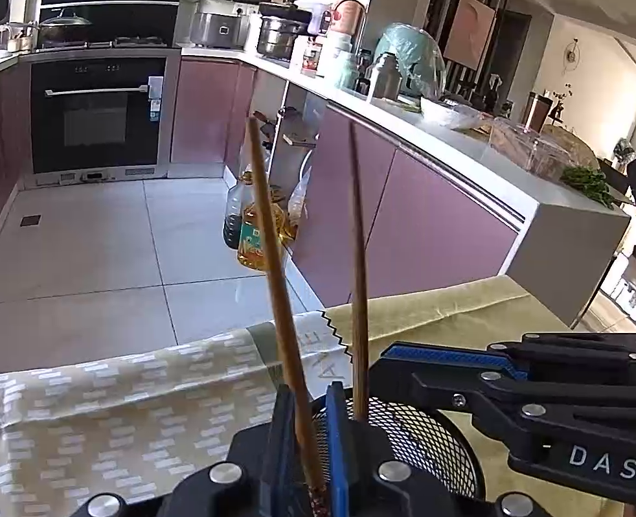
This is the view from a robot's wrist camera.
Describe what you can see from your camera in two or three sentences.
Two brown wooden sticks that look like chopsticks stand upright near my gripper, with a black mesh holder just behind it on a cloth-covered table. Beyond the table is a kitchen with a light tiled floor, a built-in black oven and pale counters. The counters hold pots, containers and some leafy greens, and bottles stand beside the lower cabinets.
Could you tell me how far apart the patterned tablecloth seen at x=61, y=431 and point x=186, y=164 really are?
7.5 feet.
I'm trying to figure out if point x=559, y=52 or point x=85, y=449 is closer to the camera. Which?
Point x=85, y=449.
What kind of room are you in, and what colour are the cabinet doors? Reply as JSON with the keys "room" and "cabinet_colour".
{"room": "kitchen", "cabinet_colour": "purple-pink"}
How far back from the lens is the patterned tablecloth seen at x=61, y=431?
0.6 feet.
